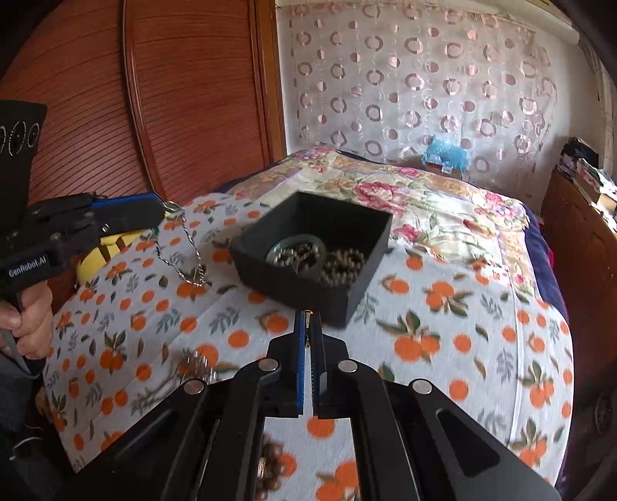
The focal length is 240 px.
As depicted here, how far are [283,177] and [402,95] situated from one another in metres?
1.28

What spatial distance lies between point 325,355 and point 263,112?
137.0cm

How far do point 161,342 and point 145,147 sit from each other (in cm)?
81.8

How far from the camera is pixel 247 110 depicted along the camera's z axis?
1.04 metres

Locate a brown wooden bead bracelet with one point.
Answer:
(269, 474)

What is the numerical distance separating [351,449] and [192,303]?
0.711 ft

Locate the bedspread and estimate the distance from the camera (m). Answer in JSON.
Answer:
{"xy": [462, 347], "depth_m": 0.179}

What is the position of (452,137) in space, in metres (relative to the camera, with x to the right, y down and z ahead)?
(1.145, -0.969, 1.436)

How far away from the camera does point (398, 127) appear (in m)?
1.61

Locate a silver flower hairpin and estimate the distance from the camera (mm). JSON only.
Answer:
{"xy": [196, 365], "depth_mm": 180}

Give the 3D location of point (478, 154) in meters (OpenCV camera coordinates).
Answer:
(1.343, -0.829, 1.368)

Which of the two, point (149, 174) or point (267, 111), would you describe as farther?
point (267, 111)

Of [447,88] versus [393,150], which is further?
[393,150]

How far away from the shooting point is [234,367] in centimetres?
18.7

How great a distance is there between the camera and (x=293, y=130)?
2.09 meters

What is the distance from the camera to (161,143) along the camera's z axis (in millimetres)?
717

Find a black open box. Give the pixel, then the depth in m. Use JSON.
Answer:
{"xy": [370, 227], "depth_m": 0.264}

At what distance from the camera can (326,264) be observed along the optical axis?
9.81 inches

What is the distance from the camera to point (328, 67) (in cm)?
152.1

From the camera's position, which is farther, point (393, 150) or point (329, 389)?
point (393, 150)

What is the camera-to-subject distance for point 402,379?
168 millimetres
